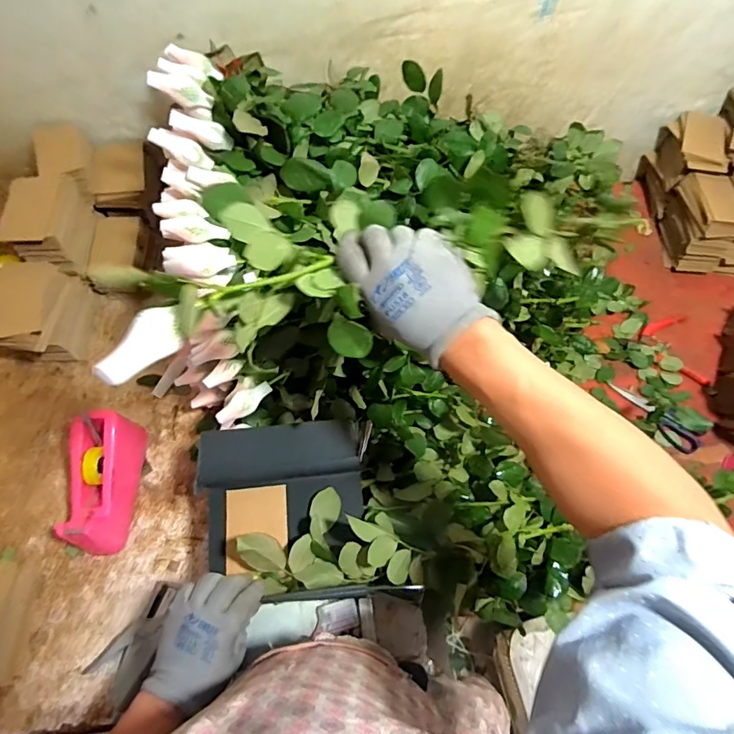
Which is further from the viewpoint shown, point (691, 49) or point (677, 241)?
point (677, 241)

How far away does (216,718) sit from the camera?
344mm

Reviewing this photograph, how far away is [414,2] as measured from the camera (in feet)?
2.528

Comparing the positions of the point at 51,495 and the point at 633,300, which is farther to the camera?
the point at 633,300

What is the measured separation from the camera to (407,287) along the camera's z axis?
0.369 m

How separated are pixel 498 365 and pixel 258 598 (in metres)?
0.380

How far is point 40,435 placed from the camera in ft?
2.576

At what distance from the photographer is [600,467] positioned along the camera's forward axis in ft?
1.126

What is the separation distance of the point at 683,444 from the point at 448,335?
0.711 metres

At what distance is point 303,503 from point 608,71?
98.9cm

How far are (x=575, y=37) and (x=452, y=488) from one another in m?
0.839

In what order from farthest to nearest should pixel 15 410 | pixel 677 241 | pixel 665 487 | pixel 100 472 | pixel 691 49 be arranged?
pixel 677 241 → pixel 691 49 → pixel 15 410 → pixel 100 472 → pixel 665 487

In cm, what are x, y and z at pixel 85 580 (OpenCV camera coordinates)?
(-41.2, 31.3, 67.5)

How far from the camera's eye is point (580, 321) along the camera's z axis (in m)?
0.857

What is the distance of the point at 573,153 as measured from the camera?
0.847 meters

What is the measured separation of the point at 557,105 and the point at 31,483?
120.4 cm

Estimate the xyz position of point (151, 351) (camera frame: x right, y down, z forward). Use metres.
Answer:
(-0.155, -0.011, 0.333)

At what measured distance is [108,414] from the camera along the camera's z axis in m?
0.692

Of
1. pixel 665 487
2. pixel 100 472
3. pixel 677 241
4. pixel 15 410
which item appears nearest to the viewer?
pixel 665 487

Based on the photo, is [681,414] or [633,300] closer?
[681,414]

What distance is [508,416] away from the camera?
37.1cm

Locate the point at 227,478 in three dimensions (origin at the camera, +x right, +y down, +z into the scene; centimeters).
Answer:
(-18.4, 14.7, 61.0)

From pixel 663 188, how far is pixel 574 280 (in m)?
0.501
